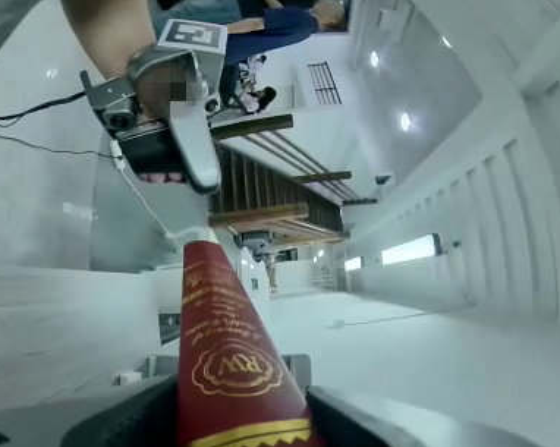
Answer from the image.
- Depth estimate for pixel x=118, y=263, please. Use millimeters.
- 1064 mm
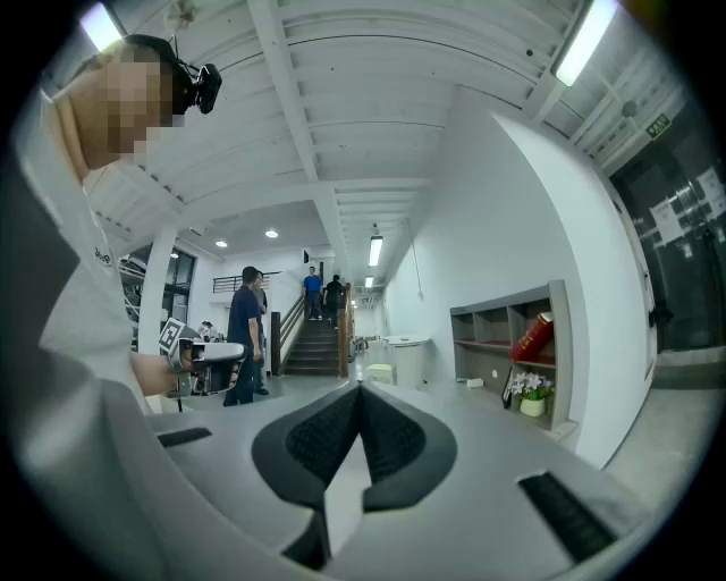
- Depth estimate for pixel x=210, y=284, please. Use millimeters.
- 6101 mm
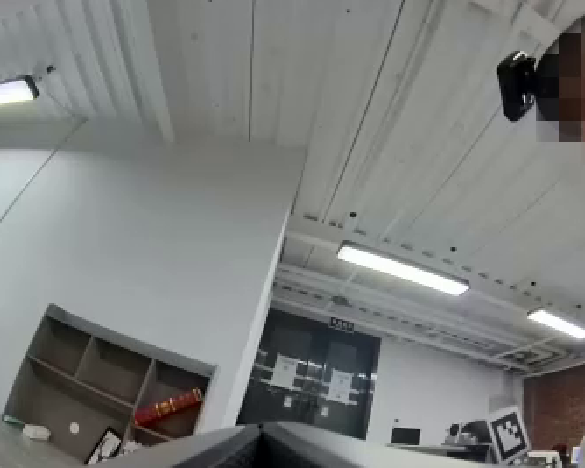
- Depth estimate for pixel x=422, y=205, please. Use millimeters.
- 2113 mm
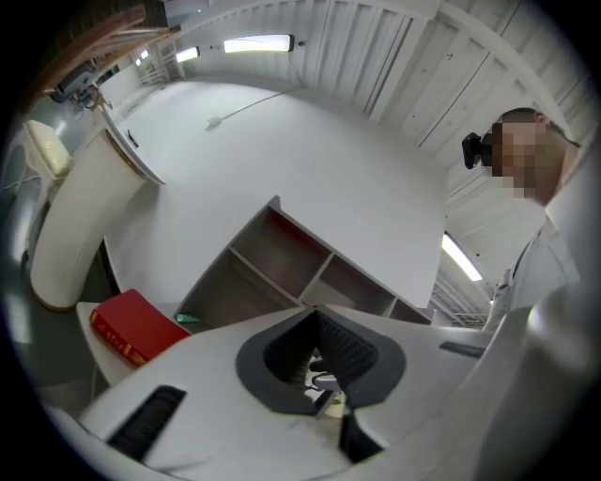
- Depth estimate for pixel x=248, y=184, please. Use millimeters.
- 679 mm
